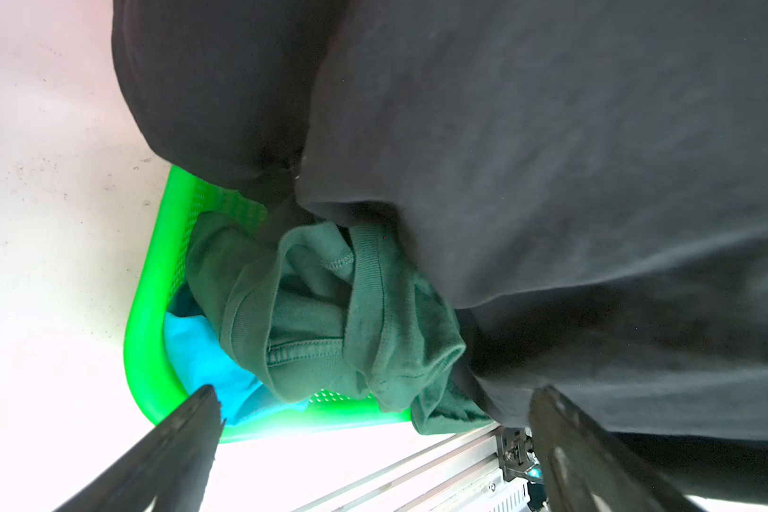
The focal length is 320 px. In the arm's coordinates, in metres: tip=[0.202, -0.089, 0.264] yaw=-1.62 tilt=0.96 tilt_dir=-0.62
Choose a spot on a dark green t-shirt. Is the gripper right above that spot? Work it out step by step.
Dark green t-shirt: at (334, 313)
Going straight down, the gripper lands at: (257, 368)
Gap right in the picture: about 0.038 m
Gap up in the picture: about 0.028 m
Picture right, in the arm's axes = (cos(yaw), sin(yaw)) = (cos(-1.62), sin(-1.62)) = (-0.049, -0.999)
Picture up, in the arm's axes = (-sin(yaw), cos(yaw)) = (0.999, -0.049)
Move = gap right * picture right + gap up * picture up = 0.038 * (-0.049, -0.999) + 0.028 * (0.999, -0.049) = (0.026, -0.039) m
New position = tip + move = (0.202, -0.089) + (0.026, -0.039) = (0.228, -0.128) m
Distance to move = sqrt(0.026^2 + (-0.039)^2) = 0.047 m
Lined up (within 0.02 m)? 0.047 >= 0.02, so no
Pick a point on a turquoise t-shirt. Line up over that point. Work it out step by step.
Turquoise t-shirt: at (207, 358)
Going straight down, the gripper lands at: (257, 368)
Gap right in the picture: about -0.016 m
Gap up in the picture: about 0.002 m
Picture right, in the arm's axes = (cos(yaw), sin(yaw)) = (cos(-1.62), sin(-1.62)) = (-0.049, -0.999)
Picture up, in the arm's axes = (-sin(yaw), cos(yaw)) = (0.999, -0.049)
Move = gap right * picture right + gap up * picture up = -0.016 * (-0.049, -0.999) + 0.002 * (0.999, -0.049) = (0.003, 0.016) m
New position = tip + move = (0.202, -0.089) + (0.003, 0.016) = (0.205, -0.073) m
Distance to move = sqrt(0.003^2 + 0.016^2) = 0.016 m
Already lined up (within 0.02 m)? 0.016 < 0.02, so yes
